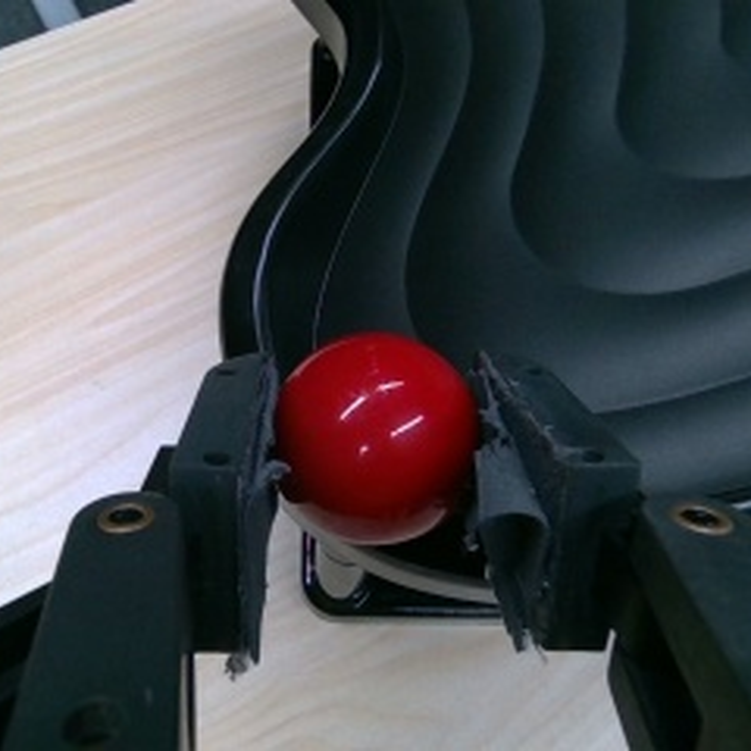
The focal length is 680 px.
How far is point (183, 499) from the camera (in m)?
0.074
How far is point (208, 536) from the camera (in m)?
0.074
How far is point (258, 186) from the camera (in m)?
0.304
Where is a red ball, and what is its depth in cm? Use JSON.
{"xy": [377, 433], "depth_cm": 9.0}
